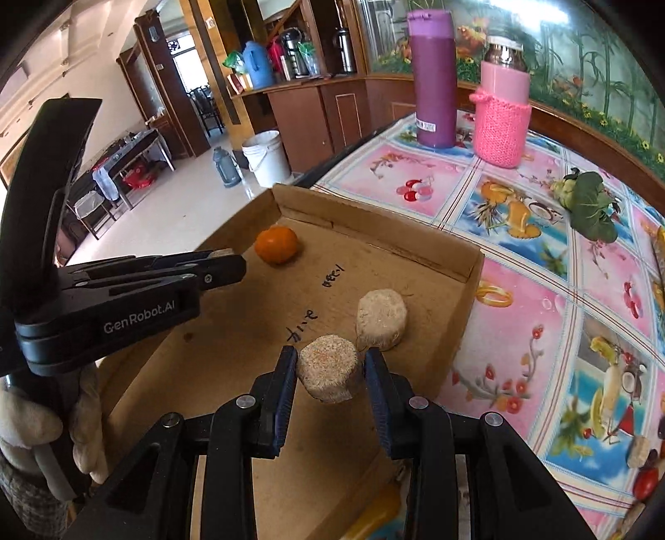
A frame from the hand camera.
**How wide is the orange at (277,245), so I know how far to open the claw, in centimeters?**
approximately 3.5 centimeters

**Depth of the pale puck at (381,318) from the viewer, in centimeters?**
approximately 14.0 centimeters

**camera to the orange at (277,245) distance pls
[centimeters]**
approximately 19.8 centimeters

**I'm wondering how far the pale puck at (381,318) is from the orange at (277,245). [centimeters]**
approximately 10.5 centimeters

